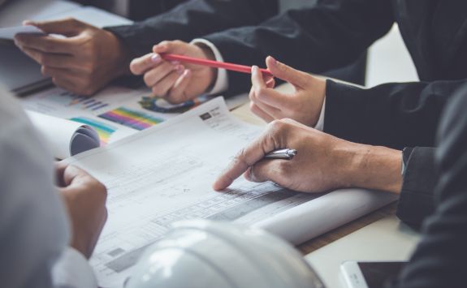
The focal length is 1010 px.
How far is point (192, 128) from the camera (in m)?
1.292
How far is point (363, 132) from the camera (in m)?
1.234
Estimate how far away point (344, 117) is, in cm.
124.1
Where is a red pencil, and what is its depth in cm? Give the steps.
Pixel: (213, 63)
Edges: (161, 55), (271, 73)
Size in the image = √((271 − 161)² + (73 − 55)²) = 111 px
Physical size ≈ 14.5 cm
Distance = focal length × physical size / size in the image = 1010 × 14.5 / 111 = 131.9 cm
